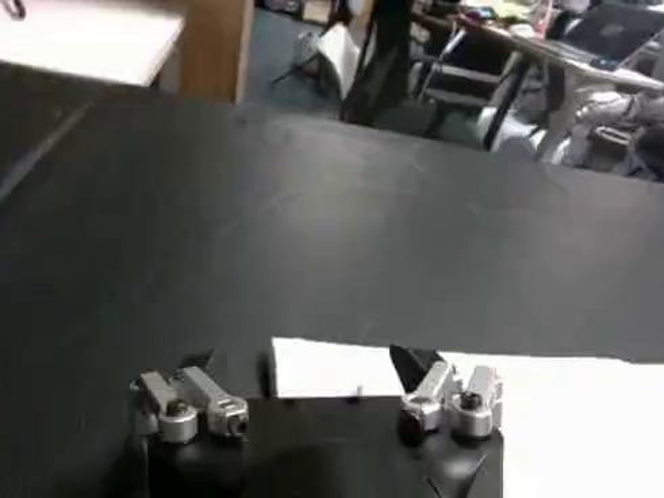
<question>The spot at pixel (340,371) and the spot at pixel (283,75): which of them is farther from the lens?</question>
<answer>spot at pixel (283,75)</answer>
<question>what is distance between the spot at pixel (296,287) and the spot at pixel (334,267)
(Unit: m) Round it.</question>
<answer>0.04</answer>
<question>Please report how much more distance separates the camera from the spot at pixel (196,122) than from the spot at pixel (334,267). (Unit: m) Round it.</question>
<answer>0.14</answer>
<question>Report the depth value at the spot at pixel (296,287). (Unit: m) Round it.</question>
<answer>0.30</answer>
